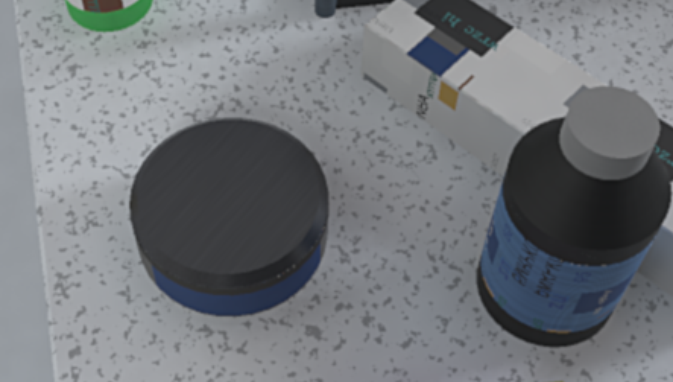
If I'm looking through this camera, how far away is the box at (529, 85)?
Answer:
0.466 metres, roughly.
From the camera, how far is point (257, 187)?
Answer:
0.437 metres.
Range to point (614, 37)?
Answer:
I'd say 0.533 metres.
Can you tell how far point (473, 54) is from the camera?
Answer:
Point (473, 54) sits about 0.475 metres away.
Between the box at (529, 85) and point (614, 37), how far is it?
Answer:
roughly 0.092 metres
